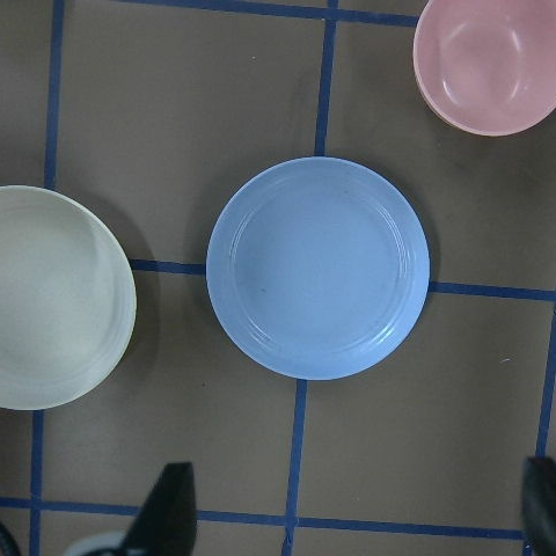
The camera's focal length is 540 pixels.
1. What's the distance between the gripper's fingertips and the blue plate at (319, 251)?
The blue plate at (319, 251) is 353 mm away.
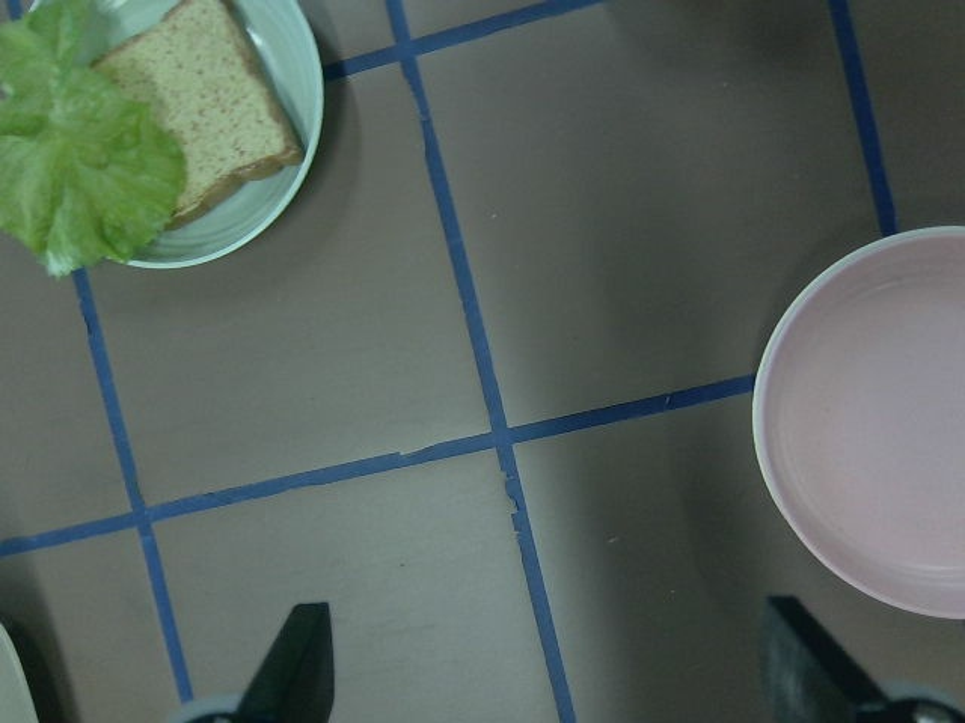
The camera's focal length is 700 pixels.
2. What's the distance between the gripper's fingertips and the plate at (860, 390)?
The plate at (860, 390) is 307 mm away.
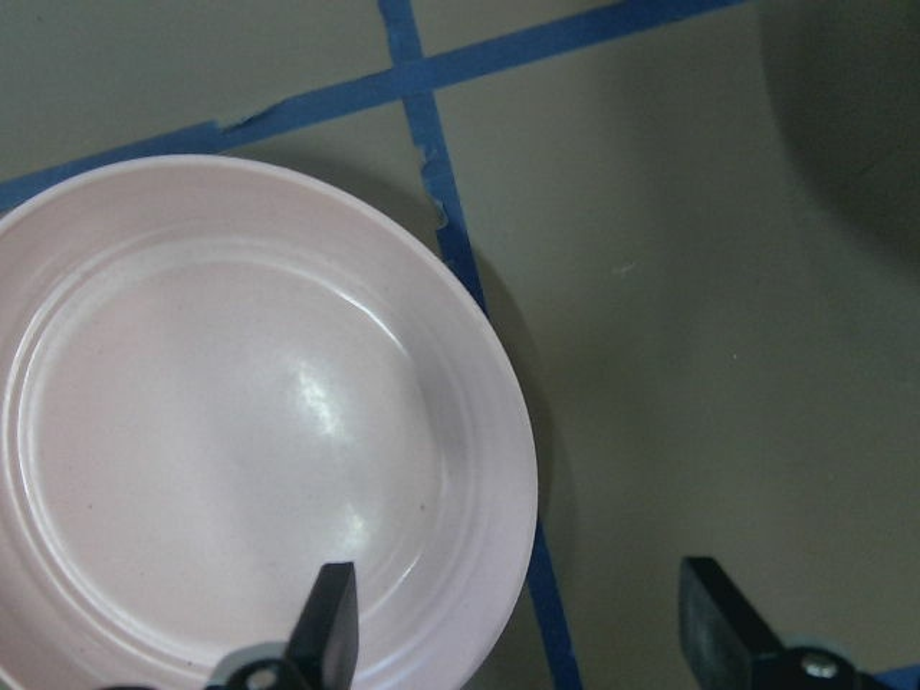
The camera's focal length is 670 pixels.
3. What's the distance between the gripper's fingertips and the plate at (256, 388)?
The plate at (256, 388) is 113 mm away.
